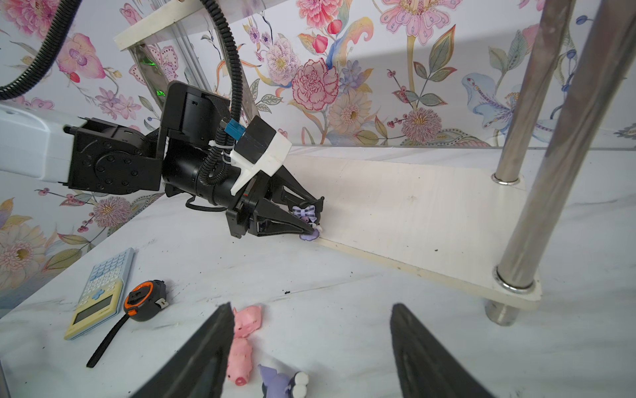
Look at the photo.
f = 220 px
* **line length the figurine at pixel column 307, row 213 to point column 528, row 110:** 11.2 inches
